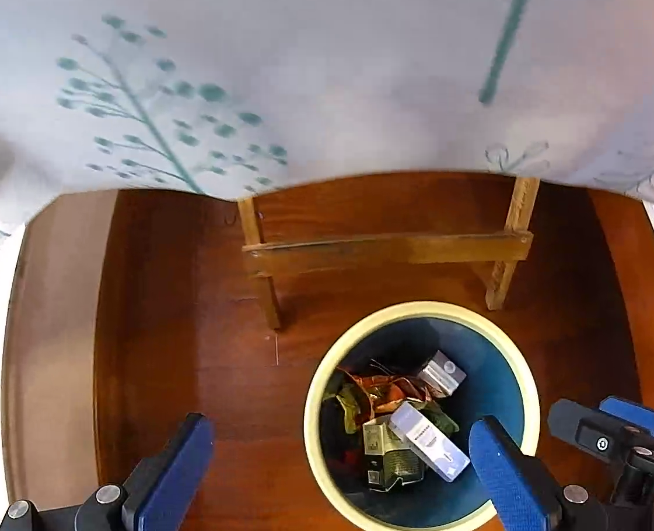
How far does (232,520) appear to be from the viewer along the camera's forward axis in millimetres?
480

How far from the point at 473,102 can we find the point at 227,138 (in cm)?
9.3

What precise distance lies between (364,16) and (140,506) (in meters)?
0.139

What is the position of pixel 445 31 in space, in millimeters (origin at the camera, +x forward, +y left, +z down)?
(90, -35, -74)

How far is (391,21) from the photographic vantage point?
0.087m

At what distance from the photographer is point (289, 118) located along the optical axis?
4.80 inches

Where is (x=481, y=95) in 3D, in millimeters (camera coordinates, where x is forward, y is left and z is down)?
(114, -56, -65)

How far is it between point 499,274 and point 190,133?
0.583 meters

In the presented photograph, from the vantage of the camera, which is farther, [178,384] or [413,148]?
[178,384]

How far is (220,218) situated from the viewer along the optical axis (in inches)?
28.13

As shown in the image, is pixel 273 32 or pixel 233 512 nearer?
pixel 273 32

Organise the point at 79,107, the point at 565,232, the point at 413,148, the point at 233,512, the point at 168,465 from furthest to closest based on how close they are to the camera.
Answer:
the point at 565,232 → the point at 233,512 → the point at 413,148 → the point at 79,107 → the point at 168,465

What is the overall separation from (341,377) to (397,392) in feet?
0.244

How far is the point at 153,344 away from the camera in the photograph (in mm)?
611

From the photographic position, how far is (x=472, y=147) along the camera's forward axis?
14.3 centimetres

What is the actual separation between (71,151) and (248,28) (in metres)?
0.094

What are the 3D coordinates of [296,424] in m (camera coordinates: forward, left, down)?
(0.555, 0.052, 0.263)

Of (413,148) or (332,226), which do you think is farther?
(332,226)

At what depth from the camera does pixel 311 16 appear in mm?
84

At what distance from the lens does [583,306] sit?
63.0cm

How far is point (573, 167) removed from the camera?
6.02 inches

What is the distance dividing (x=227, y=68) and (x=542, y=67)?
106mm

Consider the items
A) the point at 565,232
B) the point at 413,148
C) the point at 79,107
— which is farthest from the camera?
the point at 565,232
